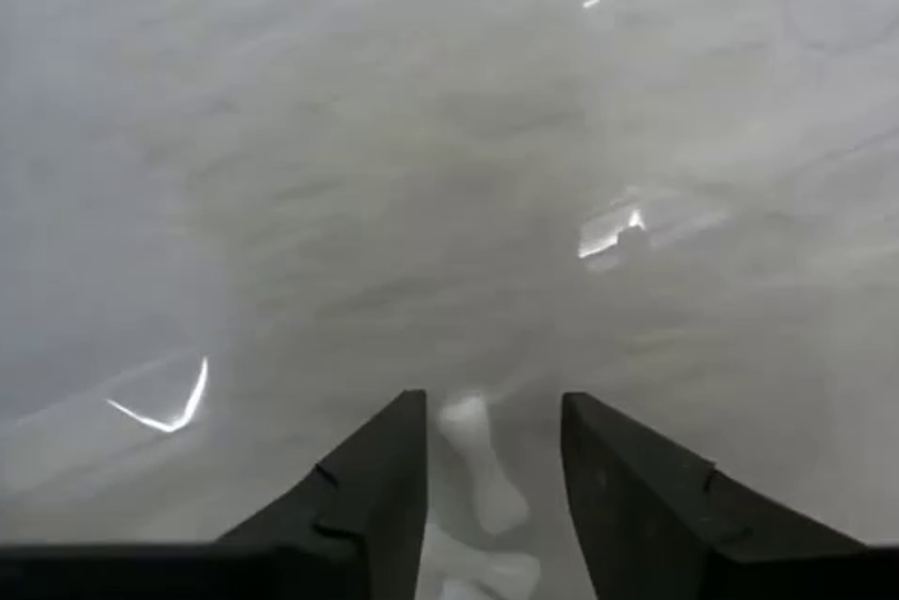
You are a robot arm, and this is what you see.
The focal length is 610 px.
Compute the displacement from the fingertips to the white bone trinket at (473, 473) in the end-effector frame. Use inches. 0.2 inches left; 0.4 inches down; 0.0 inches back.
